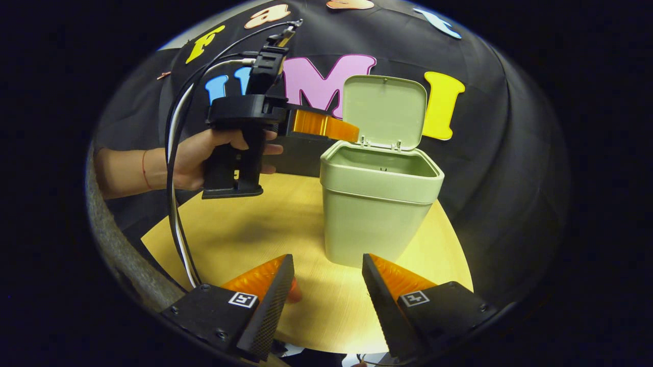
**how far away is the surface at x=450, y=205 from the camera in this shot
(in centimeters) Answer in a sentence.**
The camera sees the surface at x=450, y=205 at a depth of 62.2 centimeters.

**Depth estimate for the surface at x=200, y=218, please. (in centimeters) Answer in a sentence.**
The camera is separated from the surface at x=200, y=218 by 47.3 centimeters.

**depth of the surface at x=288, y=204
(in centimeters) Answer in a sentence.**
The surface at x=288, y=204 lies at roughly 58.6 centimeters from the camera.

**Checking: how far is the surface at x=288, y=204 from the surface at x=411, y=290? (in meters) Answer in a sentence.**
distance from the surface at x=288, y=204 to the surface at x=411, y=290 is roughly 0.548 meters

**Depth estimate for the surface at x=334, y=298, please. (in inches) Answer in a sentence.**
From the lens, the surface at x=334, y=298 is about 10.6 inches away.

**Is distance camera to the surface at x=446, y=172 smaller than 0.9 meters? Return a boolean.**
true

